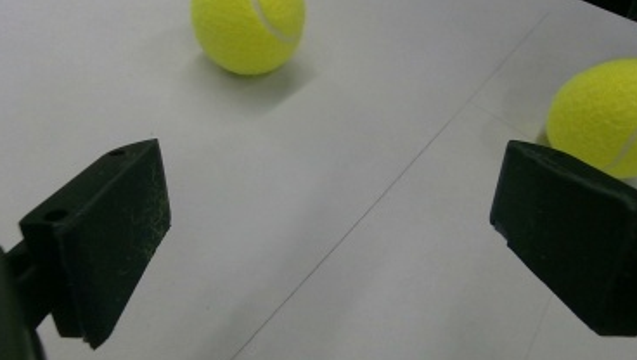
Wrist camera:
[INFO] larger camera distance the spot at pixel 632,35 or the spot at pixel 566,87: spot at pixel 632,35
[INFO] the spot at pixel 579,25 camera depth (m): 0.370
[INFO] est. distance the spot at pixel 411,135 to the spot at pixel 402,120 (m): 0.014
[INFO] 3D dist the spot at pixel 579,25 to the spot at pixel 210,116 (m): 0.367
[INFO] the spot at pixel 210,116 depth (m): 0.212
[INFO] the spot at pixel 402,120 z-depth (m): 0.239
